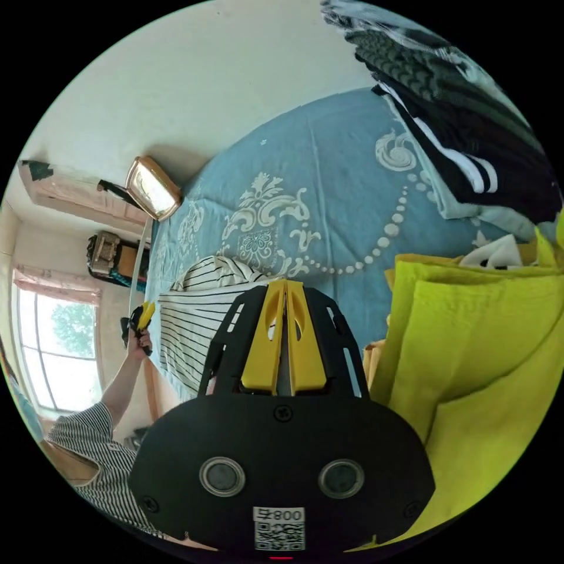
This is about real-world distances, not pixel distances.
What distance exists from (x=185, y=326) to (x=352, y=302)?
53.0 centimetres

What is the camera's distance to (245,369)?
0.208 ft

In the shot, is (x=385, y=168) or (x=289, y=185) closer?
(x=385, y=168)

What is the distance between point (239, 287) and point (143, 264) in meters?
2.879

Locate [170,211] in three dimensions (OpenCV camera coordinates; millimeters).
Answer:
(-745, -485, 855)

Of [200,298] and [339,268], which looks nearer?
[339,268]

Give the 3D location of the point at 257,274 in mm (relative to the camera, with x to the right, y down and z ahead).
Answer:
(-57, -25, 335)

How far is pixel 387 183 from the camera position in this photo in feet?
0.727

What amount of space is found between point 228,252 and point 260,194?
17.9cm

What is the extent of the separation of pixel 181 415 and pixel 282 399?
0.037 m

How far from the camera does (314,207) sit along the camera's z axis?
0.300 meters

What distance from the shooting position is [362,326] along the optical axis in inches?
8.81

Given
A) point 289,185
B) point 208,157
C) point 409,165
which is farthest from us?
point 208,157

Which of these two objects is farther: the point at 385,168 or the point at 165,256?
the point at 165,256

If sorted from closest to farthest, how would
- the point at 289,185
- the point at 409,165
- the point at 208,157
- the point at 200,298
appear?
the point at 409,165
the point at 289,185
the point at 200,298
the point at 208,157

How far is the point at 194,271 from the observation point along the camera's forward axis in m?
0.510

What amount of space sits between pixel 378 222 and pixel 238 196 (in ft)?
1.325

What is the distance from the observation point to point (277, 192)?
0.362m

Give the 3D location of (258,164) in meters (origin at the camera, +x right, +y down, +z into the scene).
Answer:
(-0.084, -0.375, 0.422)

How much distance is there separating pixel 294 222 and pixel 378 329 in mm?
251

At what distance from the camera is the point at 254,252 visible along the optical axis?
1.230ft

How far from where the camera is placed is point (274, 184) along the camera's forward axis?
0.370 meters

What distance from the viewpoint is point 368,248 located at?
235 millimetres
